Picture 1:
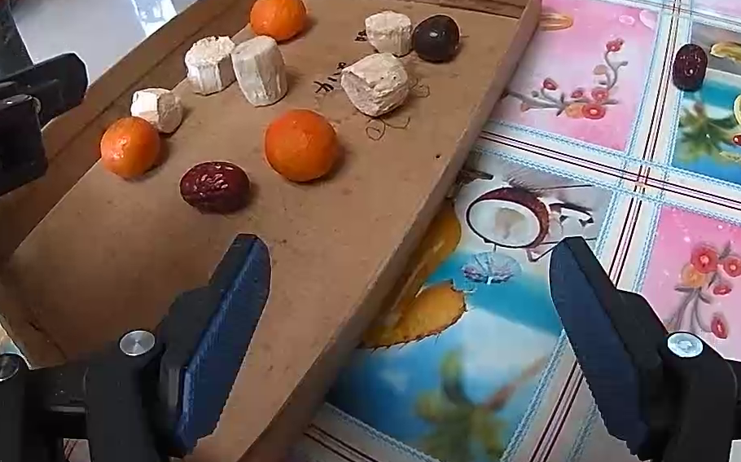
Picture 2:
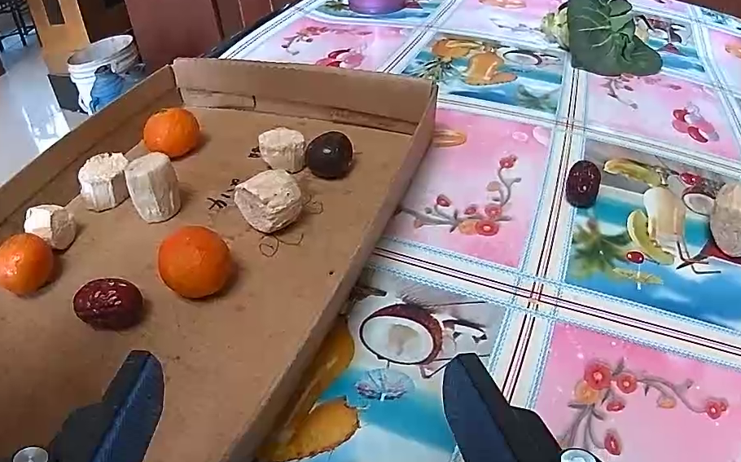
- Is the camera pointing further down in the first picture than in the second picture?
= yes
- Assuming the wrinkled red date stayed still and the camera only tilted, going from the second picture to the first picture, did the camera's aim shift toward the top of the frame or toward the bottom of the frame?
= toward the bottom of the frame
